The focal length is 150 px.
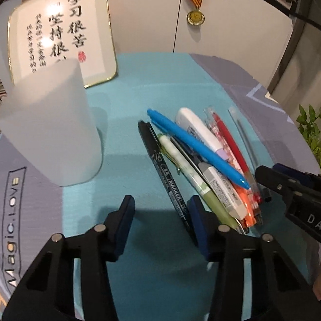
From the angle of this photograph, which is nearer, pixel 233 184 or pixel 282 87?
pixel 233 184

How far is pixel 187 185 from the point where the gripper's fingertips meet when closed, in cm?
2.7

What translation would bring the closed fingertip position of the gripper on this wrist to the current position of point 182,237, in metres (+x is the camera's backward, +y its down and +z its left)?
(0.017, 0.028, -0.015)

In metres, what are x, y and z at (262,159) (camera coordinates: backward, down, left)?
(-0.162, -0.001, -0.131)

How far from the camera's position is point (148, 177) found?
0.141m

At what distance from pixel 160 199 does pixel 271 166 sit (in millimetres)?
148

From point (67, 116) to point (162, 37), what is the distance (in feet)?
1.754

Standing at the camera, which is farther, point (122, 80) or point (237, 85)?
point (237, 85)

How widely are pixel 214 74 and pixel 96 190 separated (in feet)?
1.018

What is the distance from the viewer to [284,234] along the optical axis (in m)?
0.110

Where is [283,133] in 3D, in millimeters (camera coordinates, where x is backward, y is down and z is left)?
(-197, -49, -213)

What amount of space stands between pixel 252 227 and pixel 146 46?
596 millimetres

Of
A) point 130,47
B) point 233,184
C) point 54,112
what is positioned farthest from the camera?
point 130,47

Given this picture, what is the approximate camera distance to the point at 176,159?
146 mm

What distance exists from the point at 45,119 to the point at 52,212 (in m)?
0.095

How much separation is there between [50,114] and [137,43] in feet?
1.750

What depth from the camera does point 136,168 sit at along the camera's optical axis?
0.145 meters

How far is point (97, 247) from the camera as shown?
6.0 cm

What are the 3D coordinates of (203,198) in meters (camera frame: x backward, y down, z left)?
(-0.130, 0.034, -0.039)

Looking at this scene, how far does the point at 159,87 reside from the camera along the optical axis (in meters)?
0.221

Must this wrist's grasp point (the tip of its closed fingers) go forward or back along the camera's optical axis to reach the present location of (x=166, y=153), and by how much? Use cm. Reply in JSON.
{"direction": "forward", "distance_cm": 2.3}

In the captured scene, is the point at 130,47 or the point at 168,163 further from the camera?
the point at 130,47

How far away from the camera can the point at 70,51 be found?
166mm

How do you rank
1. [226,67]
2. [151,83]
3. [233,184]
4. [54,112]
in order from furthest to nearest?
[226,67]
[151,83]
[233,184]
[54,112]

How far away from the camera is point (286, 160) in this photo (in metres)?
0.166

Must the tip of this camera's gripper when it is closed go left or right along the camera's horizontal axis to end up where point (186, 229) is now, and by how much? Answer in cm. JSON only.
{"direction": "right", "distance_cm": 1.8}

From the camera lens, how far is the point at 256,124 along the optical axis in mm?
196
